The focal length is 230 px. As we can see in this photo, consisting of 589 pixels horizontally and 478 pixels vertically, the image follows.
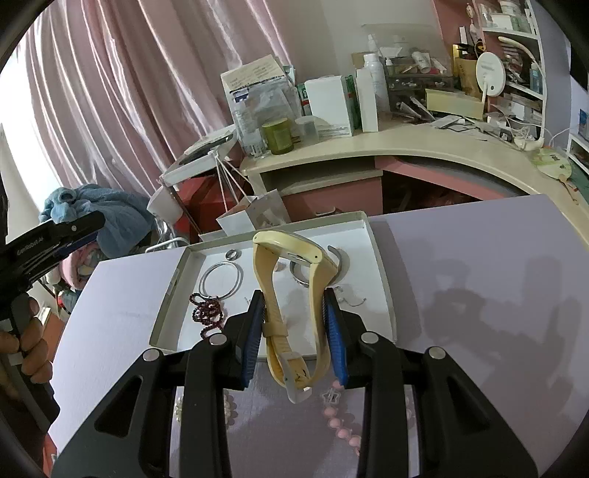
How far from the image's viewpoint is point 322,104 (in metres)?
0.56

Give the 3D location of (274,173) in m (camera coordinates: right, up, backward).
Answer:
(-0.062, 0.205, -0.685)

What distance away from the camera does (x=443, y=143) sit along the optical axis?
18.53 inches

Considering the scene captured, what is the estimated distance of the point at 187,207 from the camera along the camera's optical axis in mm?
686

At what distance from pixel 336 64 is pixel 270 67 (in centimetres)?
31.6

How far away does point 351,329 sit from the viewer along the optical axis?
8.5 centimetres

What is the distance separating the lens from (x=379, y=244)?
0.951 feet

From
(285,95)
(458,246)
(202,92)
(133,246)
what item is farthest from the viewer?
(133,246)

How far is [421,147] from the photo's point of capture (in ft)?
1.58

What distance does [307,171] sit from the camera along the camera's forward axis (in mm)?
683

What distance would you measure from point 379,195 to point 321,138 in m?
0.25

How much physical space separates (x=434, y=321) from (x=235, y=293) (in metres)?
0.25

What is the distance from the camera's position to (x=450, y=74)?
55.7cm

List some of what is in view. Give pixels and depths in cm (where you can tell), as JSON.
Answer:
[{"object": "yellow watch", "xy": [291, 294], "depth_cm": 27.3}, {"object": "white jewelry tray", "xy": [383, 279], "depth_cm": 23.2}, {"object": "pink bead string", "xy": [338, 423]}, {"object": "silver bangle", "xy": [221, 281]}, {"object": "dark red bead necklace", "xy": [210, 312]}, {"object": "small ring", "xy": [233, 254]}]

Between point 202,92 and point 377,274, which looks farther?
point 202,92

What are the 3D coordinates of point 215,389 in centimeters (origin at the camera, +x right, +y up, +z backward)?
(-2.3, -4.4, -5.2)

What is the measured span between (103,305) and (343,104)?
79.6 centimetres

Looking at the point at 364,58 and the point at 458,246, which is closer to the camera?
the point at 458,246
